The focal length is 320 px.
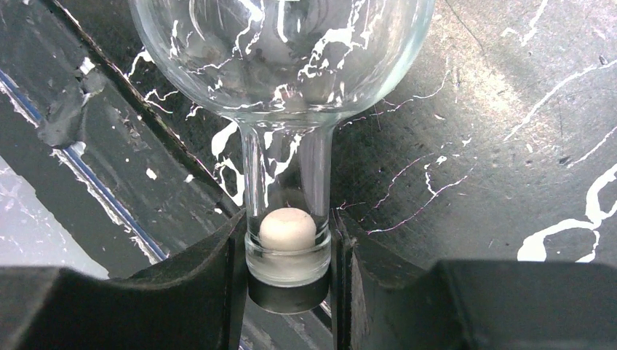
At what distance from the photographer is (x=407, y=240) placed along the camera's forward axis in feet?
0.54

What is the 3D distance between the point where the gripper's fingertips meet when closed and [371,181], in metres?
0.04

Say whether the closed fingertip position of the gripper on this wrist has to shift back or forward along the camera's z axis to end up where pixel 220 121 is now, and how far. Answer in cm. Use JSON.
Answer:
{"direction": "forward", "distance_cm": 2.6}

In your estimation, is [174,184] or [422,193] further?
[174,184]

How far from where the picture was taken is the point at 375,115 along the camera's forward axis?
0.15 metres

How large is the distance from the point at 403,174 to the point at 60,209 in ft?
0.81

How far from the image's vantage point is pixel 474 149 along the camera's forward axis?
0.470 ft

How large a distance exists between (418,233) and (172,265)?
0.12 metres

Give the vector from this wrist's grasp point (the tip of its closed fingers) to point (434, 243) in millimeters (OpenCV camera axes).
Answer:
(72, 15, 11)

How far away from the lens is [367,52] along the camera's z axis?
0.09 metres

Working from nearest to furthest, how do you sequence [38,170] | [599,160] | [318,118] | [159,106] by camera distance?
[318,118], [599,160], [159,106], [38,170]

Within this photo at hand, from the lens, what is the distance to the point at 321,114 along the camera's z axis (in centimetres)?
9.8

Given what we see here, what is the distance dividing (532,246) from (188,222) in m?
0.19

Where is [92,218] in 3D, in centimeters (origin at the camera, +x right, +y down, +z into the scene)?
(-15.6, 2.9, 22.4)

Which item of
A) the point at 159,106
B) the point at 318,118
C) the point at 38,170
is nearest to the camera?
the point at 318,118

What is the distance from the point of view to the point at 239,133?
17.4 cm

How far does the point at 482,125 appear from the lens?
0.458 feet

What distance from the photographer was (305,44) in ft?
0.28

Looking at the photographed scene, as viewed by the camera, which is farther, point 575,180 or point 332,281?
point 575,180

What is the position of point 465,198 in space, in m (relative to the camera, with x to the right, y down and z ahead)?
(0.075, 0.010, 0.150)

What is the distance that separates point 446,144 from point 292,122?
0.274 ft

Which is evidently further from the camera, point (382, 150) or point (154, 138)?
point (154, 138)

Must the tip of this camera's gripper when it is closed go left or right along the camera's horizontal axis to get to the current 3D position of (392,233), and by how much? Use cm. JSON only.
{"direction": "right", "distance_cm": 5.2}

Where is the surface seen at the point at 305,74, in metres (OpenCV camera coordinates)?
(-0.001, -0.030, 0.091)

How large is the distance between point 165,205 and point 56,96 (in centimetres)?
10.2

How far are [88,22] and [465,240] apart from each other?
24.0cm

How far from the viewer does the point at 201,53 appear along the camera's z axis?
0.09 meters
